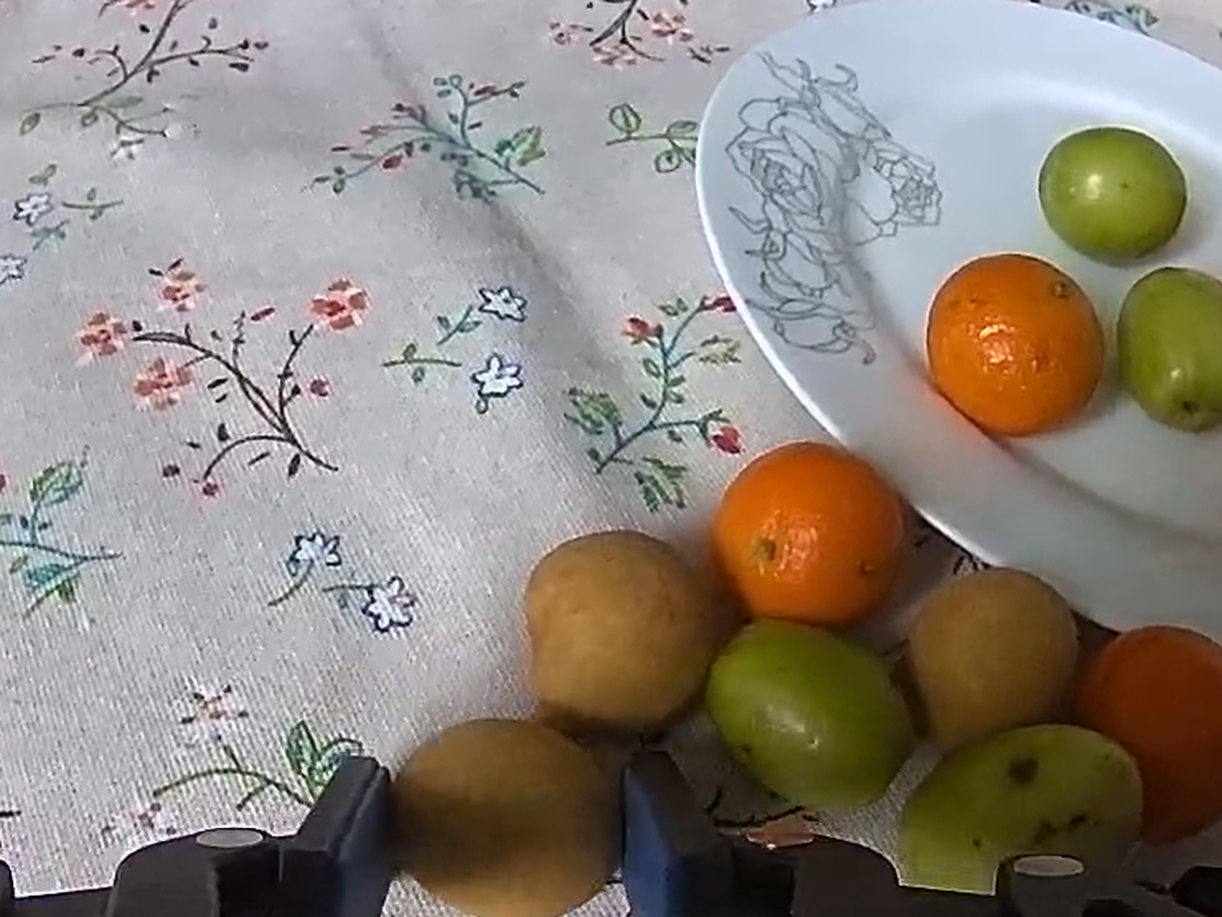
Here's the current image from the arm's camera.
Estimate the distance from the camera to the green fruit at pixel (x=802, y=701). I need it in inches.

6.6 in

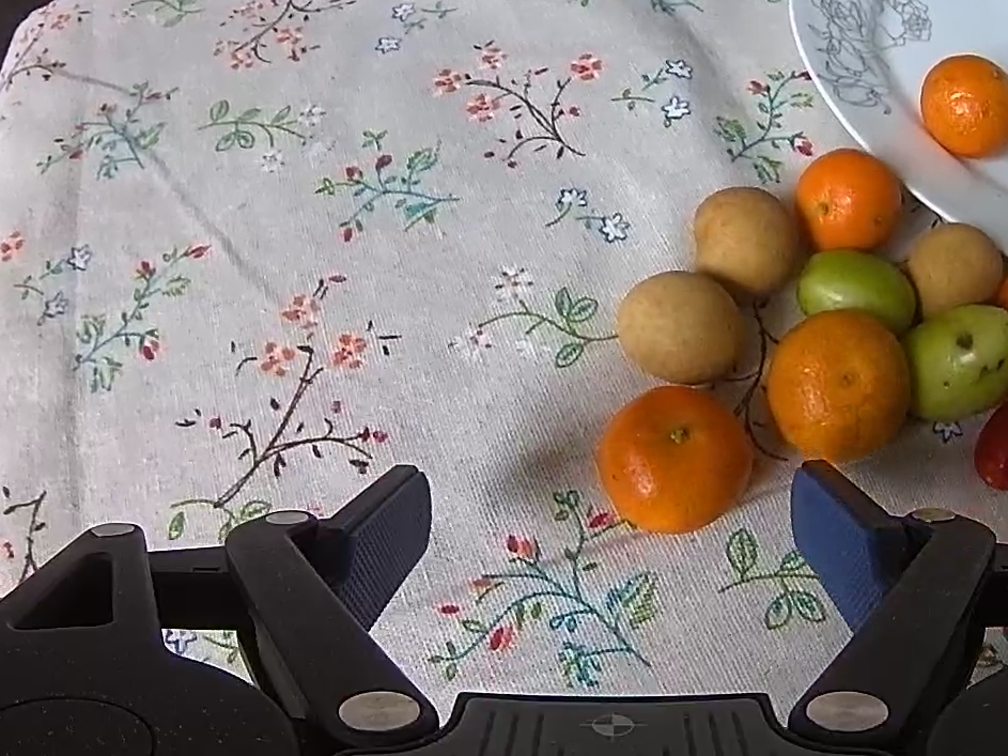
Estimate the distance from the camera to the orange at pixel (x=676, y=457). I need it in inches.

6.5 in

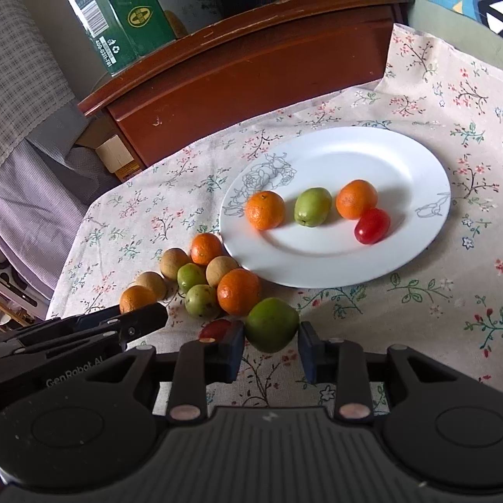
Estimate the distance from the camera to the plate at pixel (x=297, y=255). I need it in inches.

8.5 in

